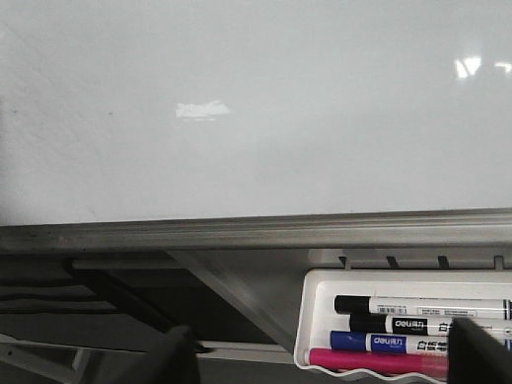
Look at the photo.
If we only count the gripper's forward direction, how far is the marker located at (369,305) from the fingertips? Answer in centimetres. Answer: 26 cm
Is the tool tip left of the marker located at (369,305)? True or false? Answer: true
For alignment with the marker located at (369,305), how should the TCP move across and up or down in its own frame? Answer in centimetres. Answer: 5 cm to the right / 13 cm down
